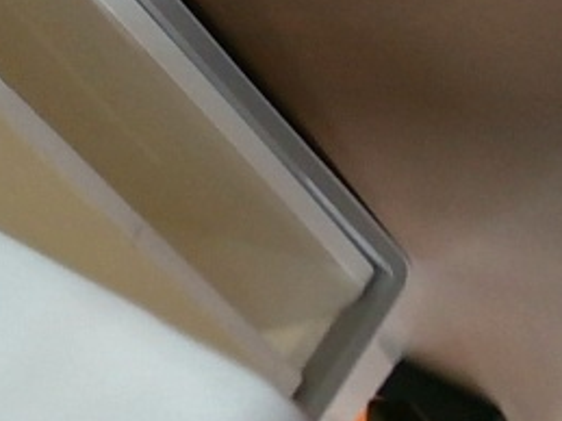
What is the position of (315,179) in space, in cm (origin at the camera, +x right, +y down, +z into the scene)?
(1.6, -1.6, 41.0)

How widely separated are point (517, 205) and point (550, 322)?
0.290 feet

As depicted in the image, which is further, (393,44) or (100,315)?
(393,44)

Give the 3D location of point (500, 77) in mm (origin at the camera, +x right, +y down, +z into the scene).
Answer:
(71, -44, 281)

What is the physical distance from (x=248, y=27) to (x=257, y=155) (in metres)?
0.067

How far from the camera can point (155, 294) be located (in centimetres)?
39.0

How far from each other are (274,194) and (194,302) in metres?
0.067

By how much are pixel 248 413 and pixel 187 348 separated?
0.64 inches

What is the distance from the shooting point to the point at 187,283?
38.6 cm

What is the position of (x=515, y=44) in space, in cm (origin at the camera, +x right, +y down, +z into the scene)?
(7.1, -5.1, 26.4)

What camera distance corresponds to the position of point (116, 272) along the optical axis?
15.08 inches

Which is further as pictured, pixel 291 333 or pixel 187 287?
pixel 291 333

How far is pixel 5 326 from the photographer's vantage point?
0.147 meters

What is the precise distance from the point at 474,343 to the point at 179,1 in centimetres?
25.4

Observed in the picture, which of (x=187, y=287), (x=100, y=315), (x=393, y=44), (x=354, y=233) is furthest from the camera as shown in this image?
(x=354, y=233)

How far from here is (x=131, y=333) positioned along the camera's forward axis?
0.132 metres

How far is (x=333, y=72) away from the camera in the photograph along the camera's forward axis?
13.60 inches

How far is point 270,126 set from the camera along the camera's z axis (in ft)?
1.285

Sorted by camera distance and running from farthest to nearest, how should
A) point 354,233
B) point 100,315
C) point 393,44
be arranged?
point 354,233 → point 393,44 → point 100,315

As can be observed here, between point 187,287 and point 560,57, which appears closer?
point 560,57

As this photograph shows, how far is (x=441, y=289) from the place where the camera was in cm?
45.3

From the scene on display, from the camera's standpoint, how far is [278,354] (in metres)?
0.419

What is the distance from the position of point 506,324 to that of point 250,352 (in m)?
0.128
